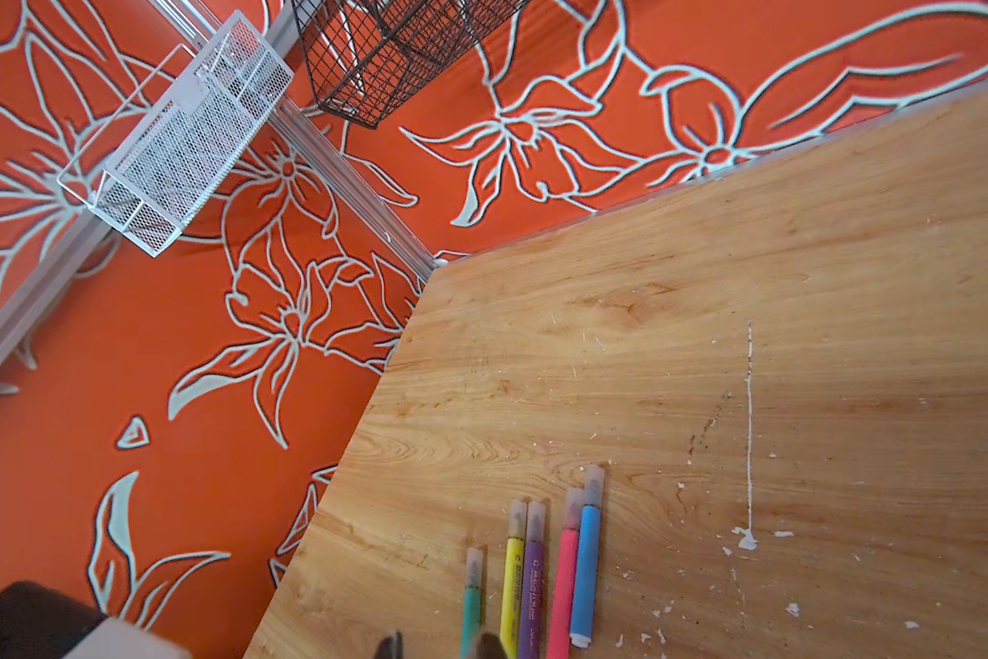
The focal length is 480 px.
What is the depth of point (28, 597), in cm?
9.7
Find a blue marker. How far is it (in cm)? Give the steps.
Location: (589, 538)
Edge pixels: (580, 647), (597, 465)
Size in the image = √((597 - 580)² + (647 - 465)²) = 183 px
Actual size ≈ 13.7 cm
Distance from the camera = focal length · actual size / size in the image = 480 · 13.7 / 183 = 35.9 cm
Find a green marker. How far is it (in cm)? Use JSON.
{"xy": [476, 553], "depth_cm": 45.6}
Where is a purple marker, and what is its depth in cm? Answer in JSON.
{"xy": [532, 580], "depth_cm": 39.5}
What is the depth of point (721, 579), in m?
0.315
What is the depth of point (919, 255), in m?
0.334
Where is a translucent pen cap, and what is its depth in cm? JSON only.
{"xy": [518, 505], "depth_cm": 44.8}
